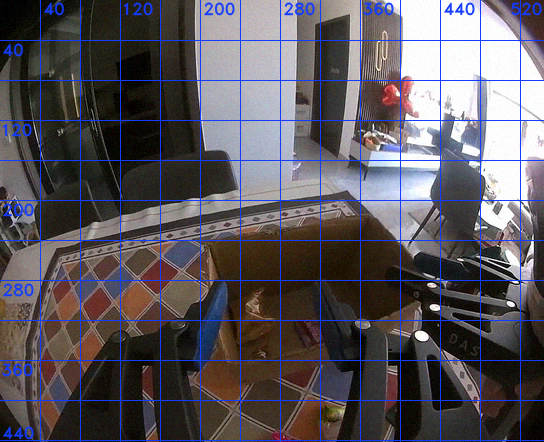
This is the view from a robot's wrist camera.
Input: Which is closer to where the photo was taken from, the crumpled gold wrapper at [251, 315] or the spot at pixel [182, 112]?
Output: The crumpled gold wrapper at [251, 315].
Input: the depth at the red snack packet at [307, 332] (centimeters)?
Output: 28.4 centimetres.
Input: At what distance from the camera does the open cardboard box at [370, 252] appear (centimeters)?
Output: 29.0 centimetres.
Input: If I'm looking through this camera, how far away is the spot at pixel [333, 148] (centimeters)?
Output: 283.7 centimetres.
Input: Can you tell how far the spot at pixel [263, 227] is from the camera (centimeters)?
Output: 48.3 centimetres.
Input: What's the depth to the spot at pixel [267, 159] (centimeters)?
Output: 137.5 centimetres.
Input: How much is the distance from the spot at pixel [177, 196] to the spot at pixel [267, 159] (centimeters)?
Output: 92.0 centimetres.
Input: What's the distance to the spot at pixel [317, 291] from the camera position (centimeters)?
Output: 10.6 centimetres.
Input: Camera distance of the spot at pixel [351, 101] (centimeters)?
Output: 200.9 centimetres.
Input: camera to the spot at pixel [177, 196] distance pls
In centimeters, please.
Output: 58.1 centimetres.
